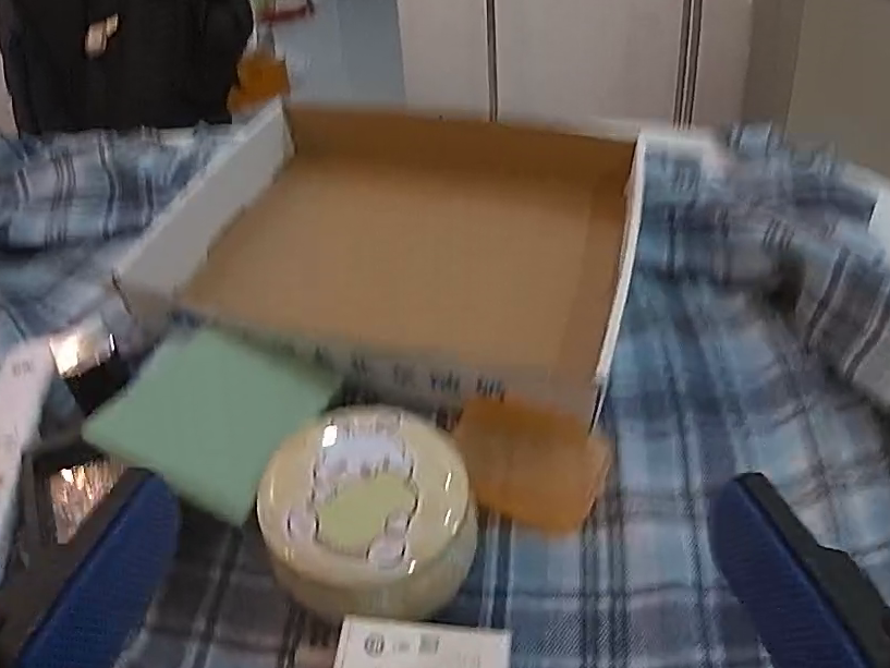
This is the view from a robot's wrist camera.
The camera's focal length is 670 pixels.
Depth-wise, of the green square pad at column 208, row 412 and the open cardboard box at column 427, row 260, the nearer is the green square pad.
